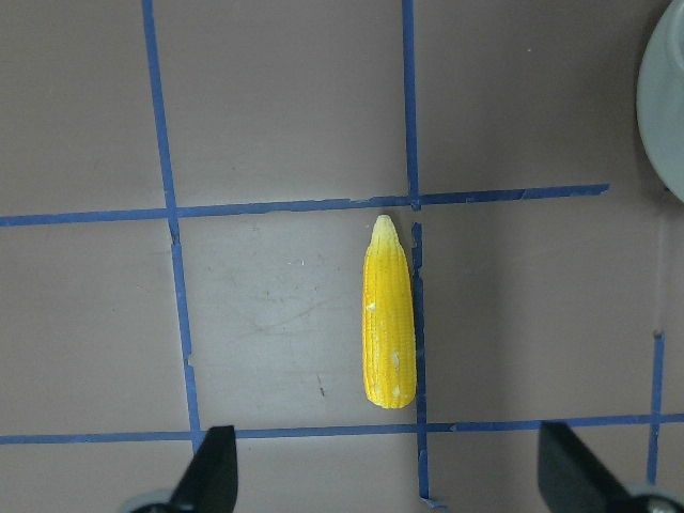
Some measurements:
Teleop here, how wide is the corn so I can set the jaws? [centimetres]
4.6 cm
